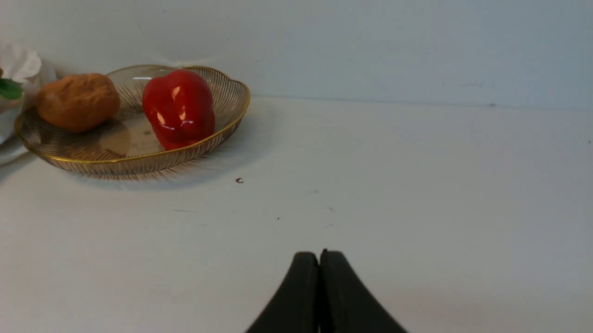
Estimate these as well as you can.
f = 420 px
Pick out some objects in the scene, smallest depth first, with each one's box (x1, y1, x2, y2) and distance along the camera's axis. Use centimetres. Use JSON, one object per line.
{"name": "red bell pepper", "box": [142, 69, 215, 150], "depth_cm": 42.8}
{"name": "brown potato", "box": [36, 74, 120, 133], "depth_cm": 45.4}
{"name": "glass bowl", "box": [15, 65, 250, 176], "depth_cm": 47.5}
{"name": "white cloth", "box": [0, 40, 56, 165], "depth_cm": 51.3}

